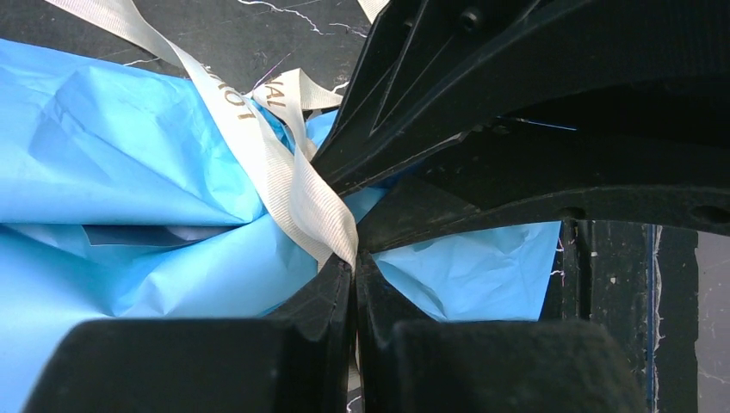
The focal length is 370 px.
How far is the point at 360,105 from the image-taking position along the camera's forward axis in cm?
13.4

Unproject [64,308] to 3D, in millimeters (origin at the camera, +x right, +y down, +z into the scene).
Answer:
(-87, 29, 109)

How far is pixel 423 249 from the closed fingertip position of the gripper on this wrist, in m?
0.04

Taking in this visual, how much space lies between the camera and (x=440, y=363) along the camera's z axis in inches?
1.22

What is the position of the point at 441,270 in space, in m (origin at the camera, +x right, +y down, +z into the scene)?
(0.039, 0.028, 0.175)

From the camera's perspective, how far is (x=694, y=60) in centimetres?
6.1

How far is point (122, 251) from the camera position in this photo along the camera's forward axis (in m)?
0.13

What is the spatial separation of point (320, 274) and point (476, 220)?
0.06 meters

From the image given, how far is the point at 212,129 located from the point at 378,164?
85 millimetres

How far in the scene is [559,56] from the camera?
0.07m

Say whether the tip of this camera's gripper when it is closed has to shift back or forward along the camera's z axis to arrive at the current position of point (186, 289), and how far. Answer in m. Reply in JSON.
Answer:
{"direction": "back", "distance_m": 0.024}

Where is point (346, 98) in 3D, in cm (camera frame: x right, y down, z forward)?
(-0.4, -4.0, 13.3)

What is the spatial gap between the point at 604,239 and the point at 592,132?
242 mm

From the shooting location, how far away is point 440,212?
132mm

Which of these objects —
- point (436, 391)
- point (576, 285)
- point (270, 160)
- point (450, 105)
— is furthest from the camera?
point (576, 285)

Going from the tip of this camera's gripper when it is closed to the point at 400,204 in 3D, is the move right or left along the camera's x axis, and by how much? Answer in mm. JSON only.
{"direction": "right", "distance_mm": 19}

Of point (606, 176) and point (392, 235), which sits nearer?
point (606, 176)

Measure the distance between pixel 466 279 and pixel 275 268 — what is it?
9.4 cm

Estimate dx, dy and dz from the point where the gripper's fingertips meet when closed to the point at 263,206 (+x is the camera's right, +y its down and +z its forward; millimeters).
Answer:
(-36, -19, 0)

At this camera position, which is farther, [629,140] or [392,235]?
[392,235]

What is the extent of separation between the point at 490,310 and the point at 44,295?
0.609ft

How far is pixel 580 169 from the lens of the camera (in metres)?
0.10

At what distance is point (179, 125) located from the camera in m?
0.15

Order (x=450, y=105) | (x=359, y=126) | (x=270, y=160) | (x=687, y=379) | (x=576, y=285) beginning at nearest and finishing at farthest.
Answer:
1. (x=450, y=105)
2. (x=359, y=126)
3. (x=270, y=160)
4. (x=576, y=285)
5. (x=687, y=379)

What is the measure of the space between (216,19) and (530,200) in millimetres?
192

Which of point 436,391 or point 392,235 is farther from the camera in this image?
point 392,235

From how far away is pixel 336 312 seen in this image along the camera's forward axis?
0.08m
